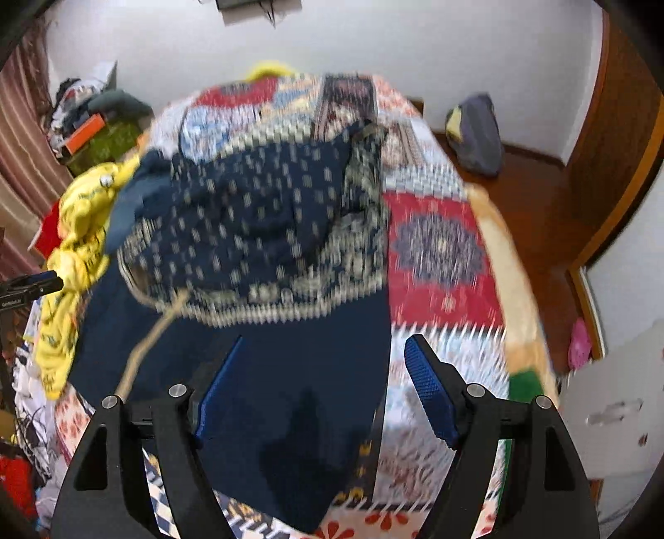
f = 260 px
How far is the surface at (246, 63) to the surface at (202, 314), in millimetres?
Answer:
1437 mm
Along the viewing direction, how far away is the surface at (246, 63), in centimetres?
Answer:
99.4 cm
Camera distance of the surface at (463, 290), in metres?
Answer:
0.241 m
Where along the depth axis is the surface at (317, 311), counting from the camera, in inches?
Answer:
9.7 in
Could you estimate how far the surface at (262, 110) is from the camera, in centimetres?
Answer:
55.3 cm
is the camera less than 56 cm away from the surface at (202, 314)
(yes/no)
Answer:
yes
